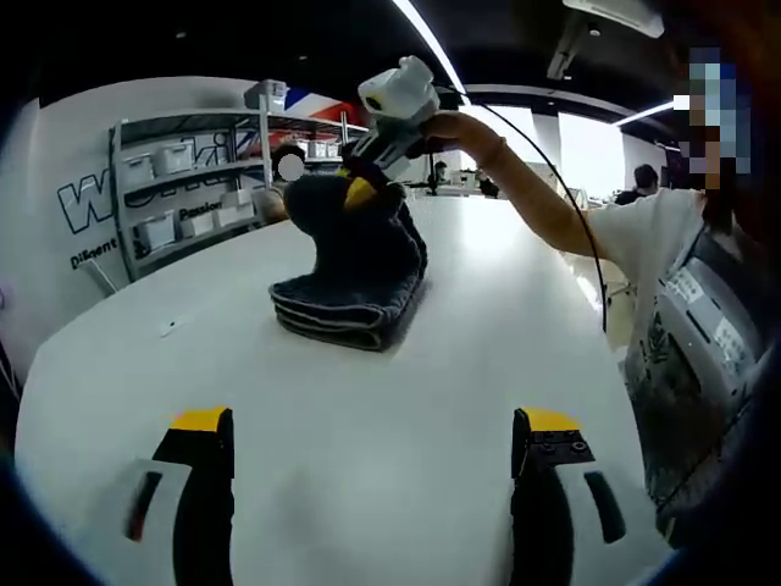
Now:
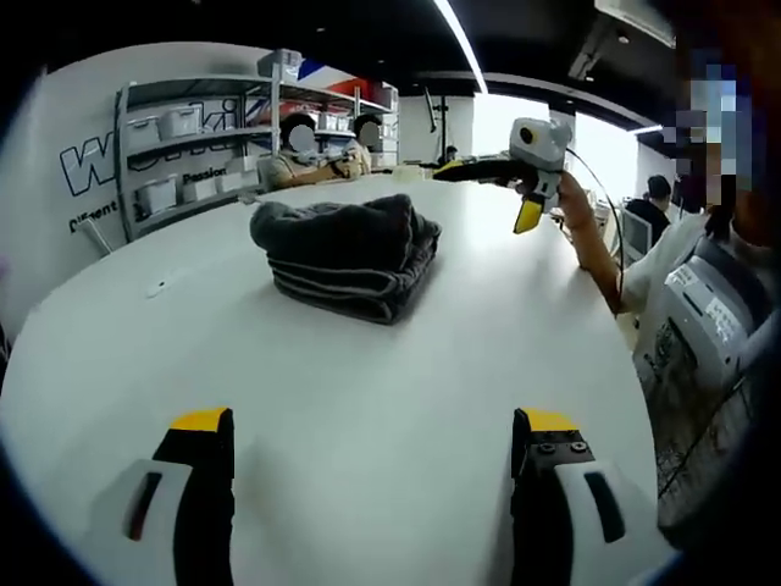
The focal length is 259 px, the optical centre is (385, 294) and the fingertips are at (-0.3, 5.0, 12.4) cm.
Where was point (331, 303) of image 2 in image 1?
[329, 335]
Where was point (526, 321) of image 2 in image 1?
[514, 335]
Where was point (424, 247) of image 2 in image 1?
[410, 275]
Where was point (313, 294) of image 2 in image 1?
[312, 328]
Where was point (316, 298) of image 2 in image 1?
[316, 332]
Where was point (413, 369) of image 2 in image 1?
[405, 386]
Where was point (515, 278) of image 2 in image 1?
[506, 292]
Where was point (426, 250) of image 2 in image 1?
[412, 278]
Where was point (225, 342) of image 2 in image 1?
[236, 374]
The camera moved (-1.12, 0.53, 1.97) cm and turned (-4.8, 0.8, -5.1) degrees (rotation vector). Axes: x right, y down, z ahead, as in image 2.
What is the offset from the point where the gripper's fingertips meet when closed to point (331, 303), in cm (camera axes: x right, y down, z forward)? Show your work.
Same point in image 1: (329, 335)
Lens distortion: small
With the camera's turn undone = (329, 335) rotated by (4.8, -0.8, 5.1) degrees = (323, 308)
Disparity in x = 323 − 331 = -8 px, too small to triangulate
Estimated depth ≈ 24.4 cm
Right of the camera = (x − centre x) × depth / focal length = (331 − 385) × 24.4 / 259 = -5.1 cm
Down from the camera = (y − centre y) × depth / focal length = (303 − 294) × 24.4 / 259 = 0.8 cm
Offset = (right, down, depth) − fingertips = (-5.1, 0.8, 24.4) − (-0.3, 5.0, 12.4) = (-4.8, -4.2, 12.0) cm
Between the fingers? no
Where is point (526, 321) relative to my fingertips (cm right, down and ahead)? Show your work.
Same point in image 1: (514, 335)
Lens distortion: too large to triangulate
Estimated depth ≈ 23.1 cm
Right of the camera ≈ 14.2 cm
Down from the camera ≈ 2.7 cm
Offset = (right, down, depth) − fingertips = (14.2, 2.7, 23.1) − (-0.3, 5.0, 12.4) = (14.5, -2.3, 10.7) cm
Between the fingers? no
